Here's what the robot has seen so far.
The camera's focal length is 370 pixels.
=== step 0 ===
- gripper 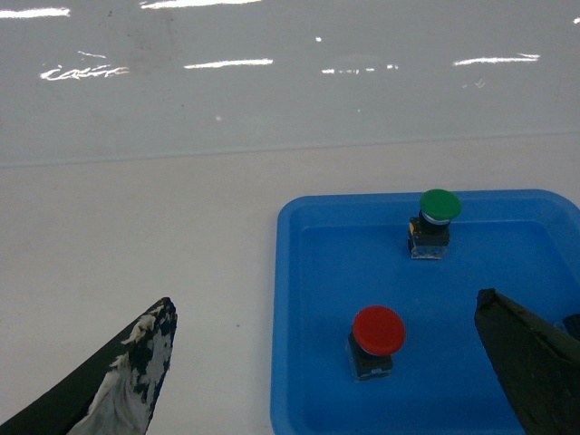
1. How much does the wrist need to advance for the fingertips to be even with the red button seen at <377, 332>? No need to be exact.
0.11 m.
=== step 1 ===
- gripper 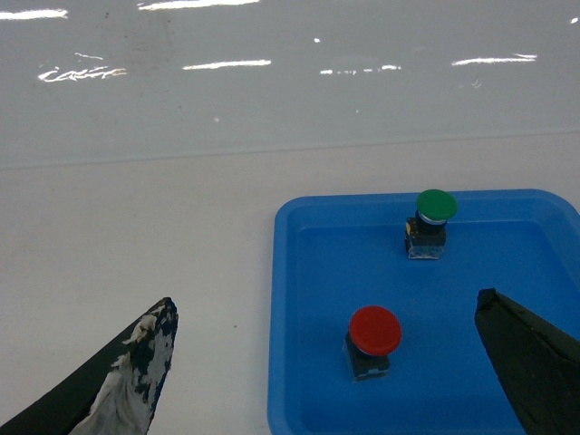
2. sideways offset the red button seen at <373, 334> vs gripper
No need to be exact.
0.05 m right.
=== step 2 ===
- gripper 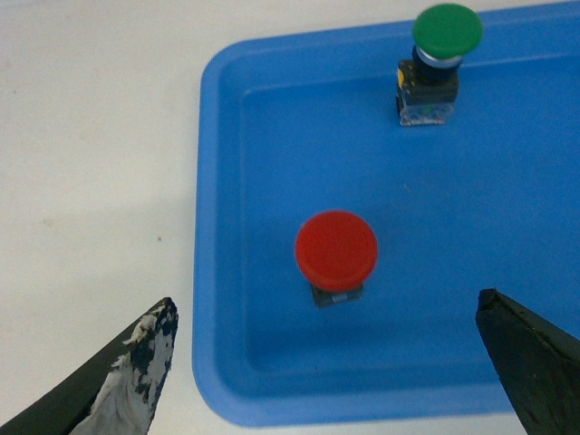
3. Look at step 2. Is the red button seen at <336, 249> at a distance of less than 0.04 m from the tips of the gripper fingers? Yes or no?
No.
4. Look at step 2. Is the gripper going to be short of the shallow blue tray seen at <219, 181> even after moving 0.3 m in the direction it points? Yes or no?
No.
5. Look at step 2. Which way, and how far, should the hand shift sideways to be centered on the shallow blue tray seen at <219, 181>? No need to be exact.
0.06 m left.
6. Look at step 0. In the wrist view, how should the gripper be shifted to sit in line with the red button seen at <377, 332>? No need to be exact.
0.05 m right and 0.13 m down.
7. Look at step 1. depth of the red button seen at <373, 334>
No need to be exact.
0.26 m.
